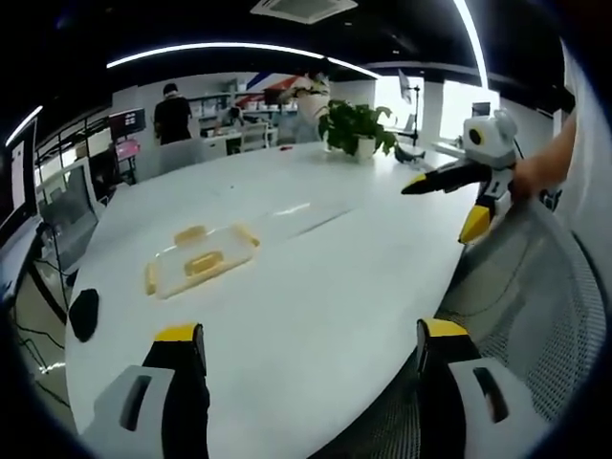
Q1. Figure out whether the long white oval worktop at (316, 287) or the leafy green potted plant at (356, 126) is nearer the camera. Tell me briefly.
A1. Closer: the long white oval worktop

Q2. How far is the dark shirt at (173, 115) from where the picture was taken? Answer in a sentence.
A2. It's roughly 156 cm from the lens.

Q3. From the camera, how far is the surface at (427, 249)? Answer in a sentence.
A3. I'd estimate 32 cm.

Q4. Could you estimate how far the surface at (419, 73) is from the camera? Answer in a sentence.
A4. The depth is 377 cm.

